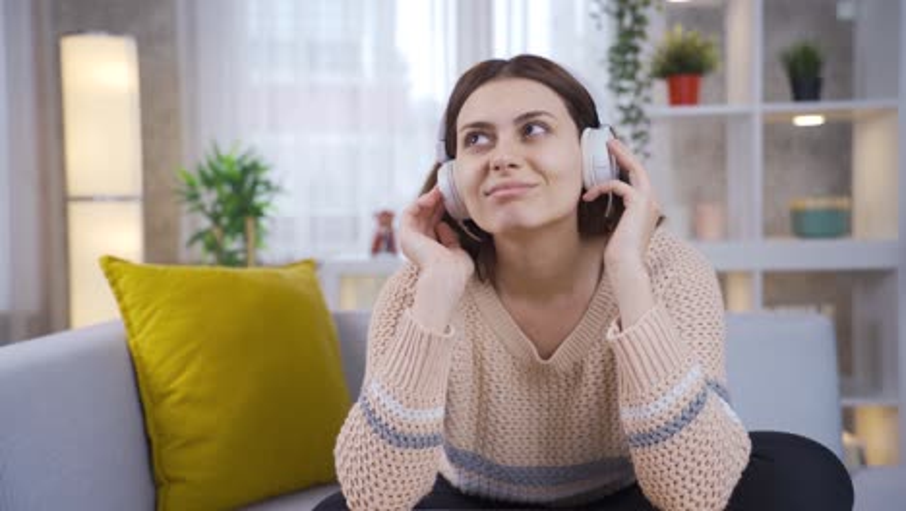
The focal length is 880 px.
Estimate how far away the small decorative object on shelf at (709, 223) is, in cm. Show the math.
Endpoints: (709, 201), (709, 240)
Actual span ≈ 12.8 cm
Apparent span = 240 - 201 = 39 px
Distance from the camera = focal length × actual span / apparent span = 880 × 12.8 / 39 = 288.8 cm
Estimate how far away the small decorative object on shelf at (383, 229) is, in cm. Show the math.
Endpoints: (381, 210), (383, 253)
Actual span ≈ 15.2 cm
Apparent span = √((383 - 381)² + (253 - 210)²) = 43 px
Distance from the camera = focal length × actual span / apparent span = 880 × 15.2 / 43 = 311.1 cm
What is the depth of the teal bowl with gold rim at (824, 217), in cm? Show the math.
Endpoints: (790, 215), (851, 215)
Actual span ≈ 19.7 cm
Apparent span = 851 - 790 = 61 px
Distance from the camera = focal length × actual span / apparent span = 880 × 19.7 / 61 = 284.2 cm
